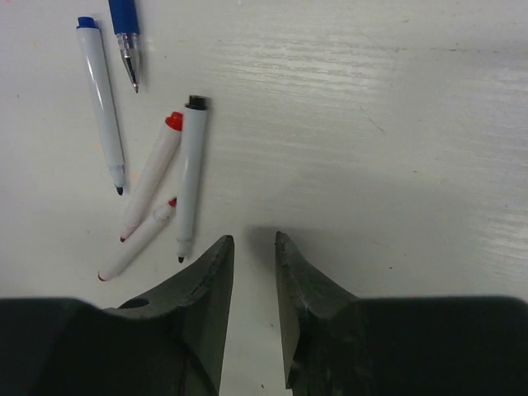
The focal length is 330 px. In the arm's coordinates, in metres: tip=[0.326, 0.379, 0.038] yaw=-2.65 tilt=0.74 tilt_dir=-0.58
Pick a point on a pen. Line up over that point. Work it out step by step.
Pen: pixel (88, 33)
Spot straight below the gripper: (261, 237)
Error right in the image: about -0.082 m
Error up in the image: about 0.095 m
Image right, in the arm's axes = (cos(yaw), sin(yaw)) = (cos(-2.65), sin(-2.65)) = (-0.882, -0.472)
Image up, in the arm's axes = (-sin(yaw), cos(yaw)) = (0.472, -0.882)
Move = error right * image right + error up * image up = -0.082 * (-0.882, -0.472) + 0.095 * (0.472, -0.882) = (0.117, -0.045) m
Target = tip + move = (0.326, 0.379) + (0.117, -0.045) = (0.443, 0.334) m
Distance to move = sqrt(0.117^2 + (-0.045)^2) = 0.125 m
Lined up to begin with (within 0.02 m)? 0.125 >= 0.02, so no
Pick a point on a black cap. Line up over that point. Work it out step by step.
Black cap: pixel (196, 102)
Spot straight below the gripper: (261, 237)
Error right in the image: about -0.027 m
Error up in the image: about 0.062 m
Image right, in the arm's axes = (cos(yaw), sin(yaw)) = (cos(-2.65), sin(-2.65)) = (-0.882, -0.472)
Image up, in the arm's axes = (-sin(yaw), cos(yaw)) = (0.472, -0.882)
Move = error right * image right + error up * image up = -0.027 * (-0.882, -0.472) + 0.062 * (0.472, -0.882) = (0.053, -0.042) m
Target = tip + move = (0.326, 0.379) + (0.053, -0.042) = (0.379, 0.337) m
Distance to move = sqrt(0.053^2 + (-0.042)^2) = 0.068 m
Lined up to begin with (within 0.02 m)? 0.068 >= 0.02, so no
